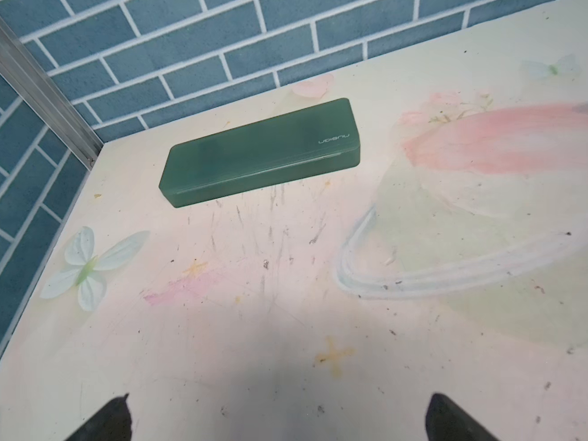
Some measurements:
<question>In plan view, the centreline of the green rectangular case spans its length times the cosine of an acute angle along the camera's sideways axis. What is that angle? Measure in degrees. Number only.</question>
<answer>3</answer>
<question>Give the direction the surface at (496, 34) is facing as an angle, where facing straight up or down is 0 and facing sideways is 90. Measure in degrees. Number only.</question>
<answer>0</answer>
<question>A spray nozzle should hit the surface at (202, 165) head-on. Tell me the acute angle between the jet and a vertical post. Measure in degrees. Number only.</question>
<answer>6</answer>
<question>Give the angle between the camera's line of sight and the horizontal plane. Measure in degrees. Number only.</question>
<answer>48</answer>
